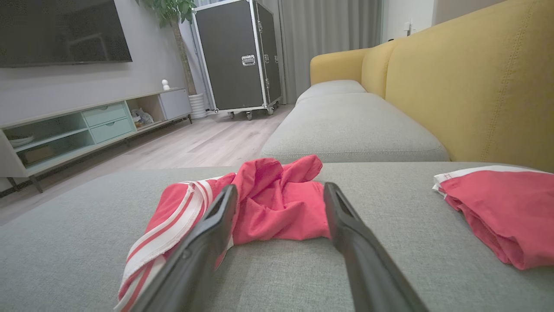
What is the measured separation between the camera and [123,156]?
2037mm

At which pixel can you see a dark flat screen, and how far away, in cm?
(60, 32), 174.5 cm

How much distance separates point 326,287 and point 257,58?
2.687m

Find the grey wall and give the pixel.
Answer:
[86,82]

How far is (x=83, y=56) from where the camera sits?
76.53 inches

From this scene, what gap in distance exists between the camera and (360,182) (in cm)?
35.6

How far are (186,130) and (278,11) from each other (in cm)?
225.9

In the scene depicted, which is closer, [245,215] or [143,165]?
[245,215]

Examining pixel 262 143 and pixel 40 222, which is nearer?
pixel 40 222

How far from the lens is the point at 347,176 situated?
1.250ft

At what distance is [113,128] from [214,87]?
123.9cm

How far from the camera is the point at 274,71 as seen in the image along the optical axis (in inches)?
119.32

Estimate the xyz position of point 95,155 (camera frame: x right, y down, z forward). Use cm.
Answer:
(-189.4, -18.5, 217.2)

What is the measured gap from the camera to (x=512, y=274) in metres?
0.183

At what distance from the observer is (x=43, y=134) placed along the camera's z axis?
1.693 m

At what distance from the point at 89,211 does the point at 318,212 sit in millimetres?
416

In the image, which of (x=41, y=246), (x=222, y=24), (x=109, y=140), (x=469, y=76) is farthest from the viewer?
(x=222, y=24)

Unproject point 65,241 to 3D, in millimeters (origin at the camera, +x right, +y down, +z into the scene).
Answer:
(-322, 103, 310)

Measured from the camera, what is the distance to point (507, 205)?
0.216 metres
